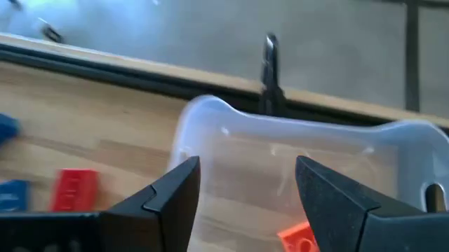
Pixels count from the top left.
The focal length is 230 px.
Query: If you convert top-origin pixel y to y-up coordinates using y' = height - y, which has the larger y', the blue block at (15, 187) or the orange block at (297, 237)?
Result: the blue block
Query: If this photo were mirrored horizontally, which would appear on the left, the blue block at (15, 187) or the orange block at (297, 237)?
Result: the orange block
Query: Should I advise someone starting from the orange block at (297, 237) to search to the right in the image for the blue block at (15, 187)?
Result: no
